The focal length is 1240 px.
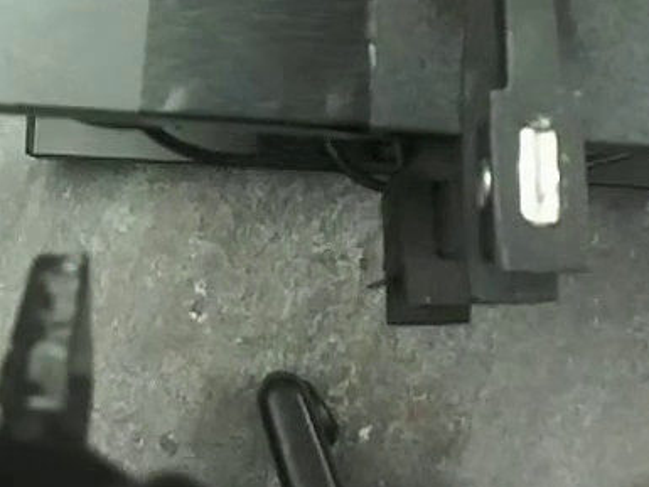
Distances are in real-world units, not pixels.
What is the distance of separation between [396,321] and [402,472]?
0.65 metres

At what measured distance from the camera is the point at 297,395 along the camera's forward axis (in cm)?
90.5

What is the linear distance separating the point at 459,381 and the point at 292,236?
0.548ft

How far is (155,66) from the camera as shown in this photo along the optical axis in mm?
264

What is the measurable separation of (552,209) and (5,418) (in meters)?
0.13

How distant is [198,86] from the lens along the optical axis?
264mm

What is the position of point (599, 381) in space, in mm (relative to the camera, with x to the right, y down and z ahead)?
(204, 102, 978)

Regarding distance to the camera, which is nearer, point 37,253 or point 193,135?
point 193,135

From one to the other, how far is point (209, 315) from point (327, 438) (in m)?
0.13

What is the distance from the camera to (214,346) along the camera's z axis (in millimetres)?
967

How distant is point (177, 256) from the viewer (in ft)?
3.19

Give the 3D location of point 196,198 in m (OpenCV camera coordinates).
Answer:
(-0.102, -0.036, 0.974)

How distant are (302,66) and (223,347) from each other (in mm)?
715

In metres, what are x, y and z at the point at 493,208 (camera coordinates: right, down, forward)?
(0.029, -0.006, 0.222)

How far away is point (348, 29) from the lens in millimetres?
267

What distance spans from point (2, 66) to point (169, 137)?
647mm

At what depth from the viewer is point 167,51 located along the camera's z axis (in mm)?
264

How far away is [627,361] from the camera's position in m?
0.98

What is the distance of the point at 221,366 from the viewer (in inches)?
38.01

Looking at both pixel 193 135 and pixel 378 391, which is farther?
pixel 378 391
